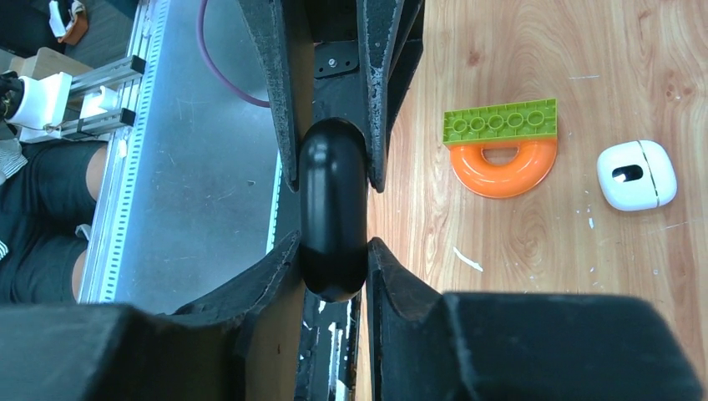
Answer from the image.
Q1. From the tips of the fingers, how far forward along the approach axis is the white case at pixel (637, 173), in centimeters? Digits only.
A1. 10.5

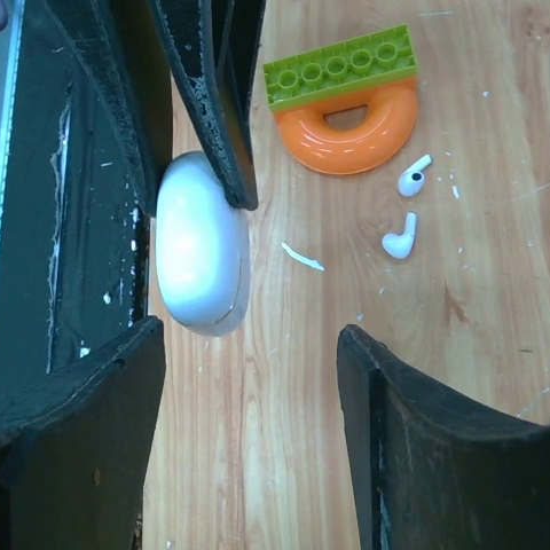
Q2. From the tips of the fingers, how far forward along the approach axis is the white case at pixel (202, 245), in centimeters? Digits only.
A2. 0.6

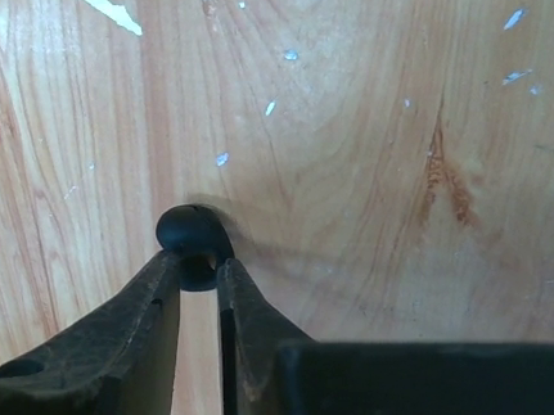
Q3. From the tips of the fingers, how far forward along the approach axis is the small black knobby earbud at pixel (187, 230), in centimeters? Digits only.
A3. 1.1

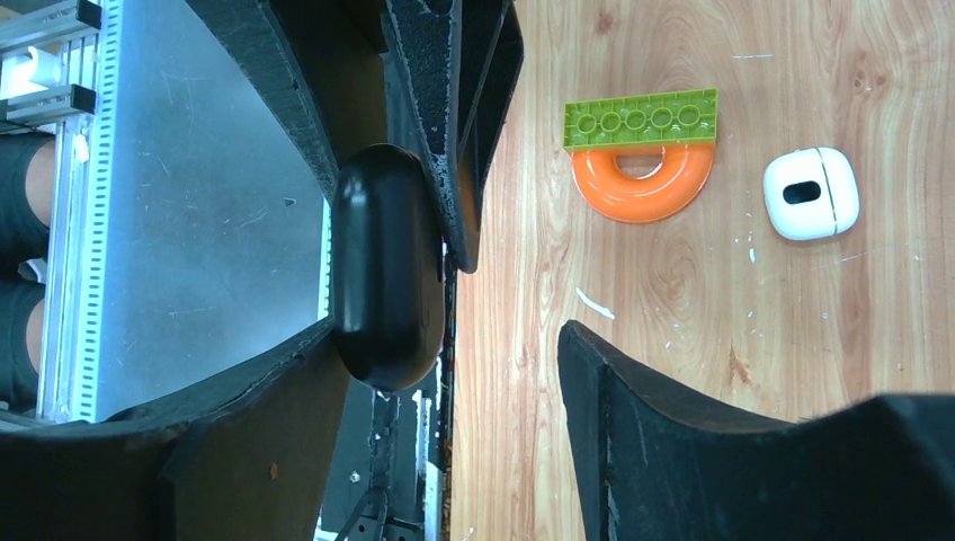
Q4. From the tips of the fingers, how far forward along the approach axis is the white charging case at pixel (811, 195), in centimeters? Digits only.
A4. 13.2

